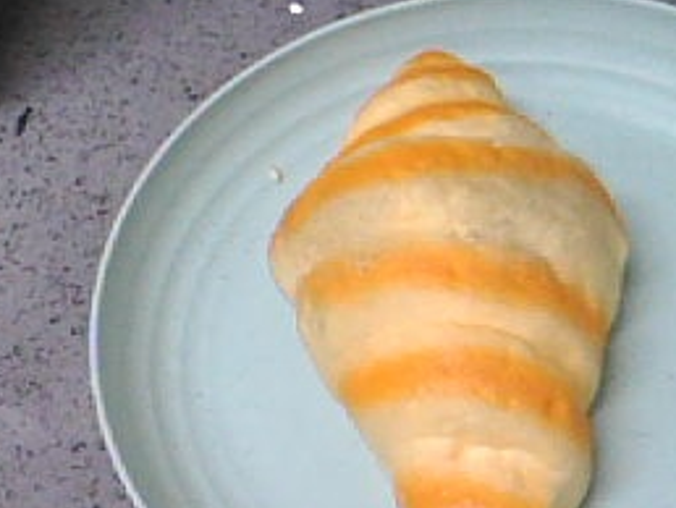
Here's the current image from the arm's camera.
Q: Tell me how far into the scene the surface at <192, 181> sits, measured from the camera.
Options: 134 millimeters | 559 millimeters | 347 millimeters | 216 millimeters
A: 347 millimeters
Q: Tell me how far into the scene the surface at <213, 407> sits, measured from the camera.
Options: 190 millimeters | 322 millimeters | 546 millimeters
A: 322 millimeters
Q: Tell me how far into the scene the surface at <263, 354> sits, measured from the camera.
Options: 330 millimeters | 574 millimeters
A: 330 millimeters
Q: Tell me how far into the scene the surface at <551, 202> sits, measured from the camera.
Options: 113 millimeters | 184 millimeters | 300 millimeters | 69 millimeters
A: 300 millimeters
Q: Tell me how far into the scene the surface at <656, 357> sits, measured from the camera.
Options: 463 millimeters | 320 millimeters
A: 320 millimeters
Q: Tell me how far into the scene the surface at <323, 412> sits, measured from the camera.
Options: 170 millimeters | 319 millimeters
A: 319 millimeters
